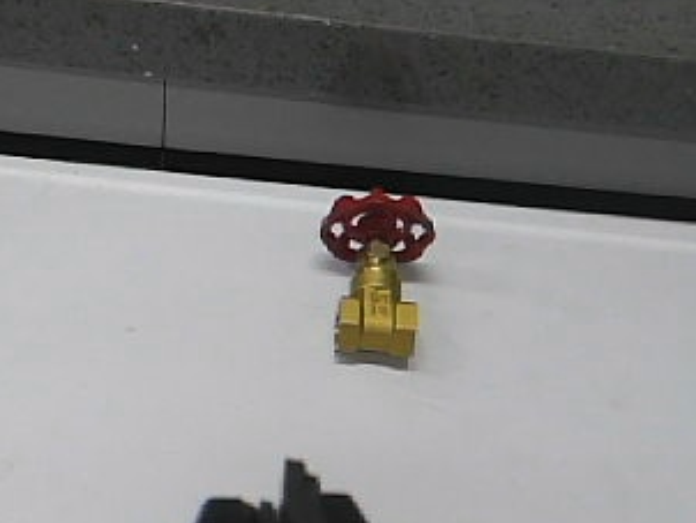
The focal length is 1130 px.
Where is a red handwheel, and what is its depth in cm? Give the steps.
Location: (376, 217)
Edges: (323, 225), (432, 225)
Size in pixels = 432 - 323 = 109 px
Real size ≈ 5.0 cm
Depth = focal length * real size / size in pixels = 1130 * 5.0 / 109 = 51.8 cm
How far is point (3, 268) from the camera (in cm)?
51.4
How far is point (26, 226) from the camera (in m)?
0.54
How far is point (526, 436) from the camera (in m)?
0.47
